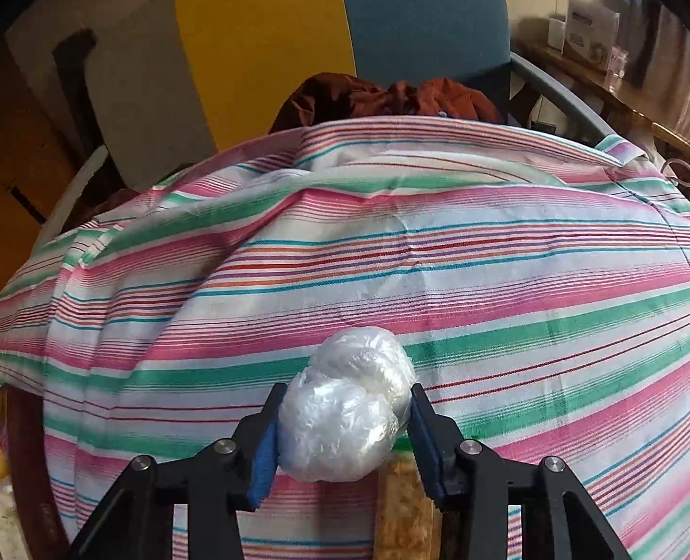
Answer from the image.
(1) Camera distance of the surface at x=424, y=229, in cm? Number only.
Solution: 19.1
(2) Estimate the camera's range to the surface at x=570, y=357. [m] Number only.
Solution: 0.133
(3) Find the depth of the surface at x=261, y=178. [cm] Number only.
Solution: 19.2
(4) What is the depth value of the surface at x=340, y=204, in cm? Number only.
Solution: 20.0
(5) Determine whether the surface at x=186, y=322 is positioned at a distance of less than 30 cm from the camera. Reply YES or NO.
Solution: YES
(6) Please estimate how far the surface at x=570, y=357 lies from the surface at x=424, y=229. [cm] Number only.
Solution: 12.7
